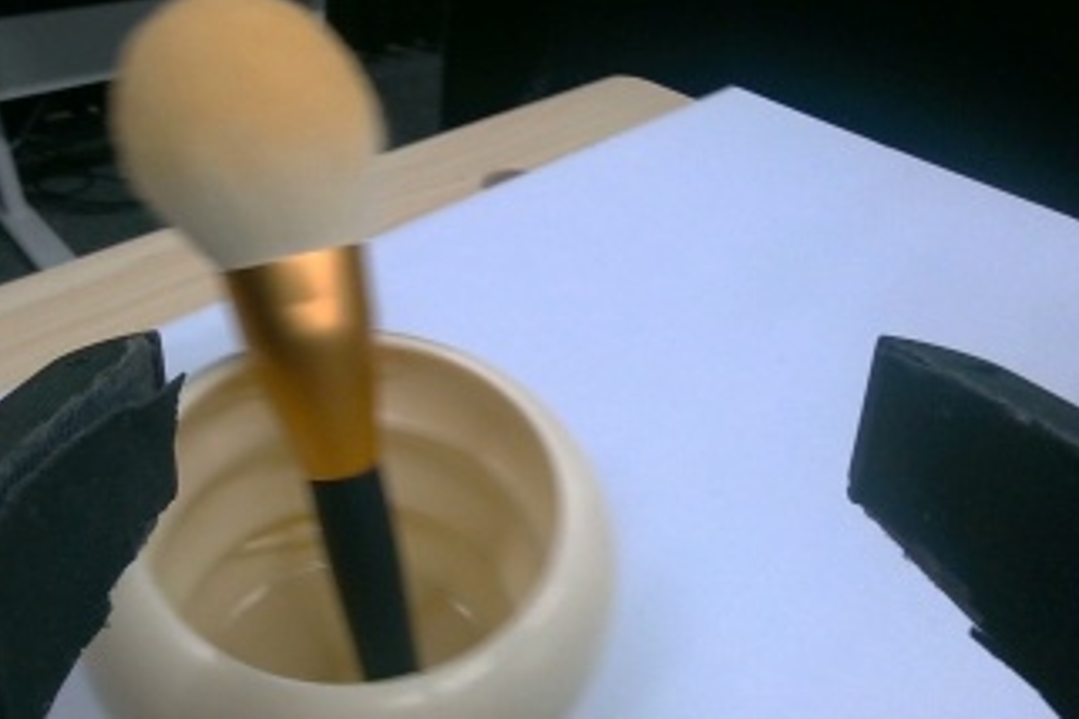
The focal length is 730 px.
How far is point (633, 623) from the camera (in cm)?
23.0
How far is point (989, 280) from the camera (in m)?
0.405
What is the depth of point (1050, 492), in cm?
6.8
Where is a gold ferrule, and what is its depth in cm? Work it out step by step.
Pixel: (300, 293)
Endpoints: (290, 257), (345, 475)
Size in the image = √((345 − 290)² + (475 − 257)²) = 225 px
Actual size ≈ 4.6 cm
Depth = focal length × actual size / size in the image = 730 × 4.6 / 225 = 14.9 cm
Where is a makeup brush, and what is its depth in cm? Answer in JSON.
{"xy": [247, 119], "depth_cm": 13.1}
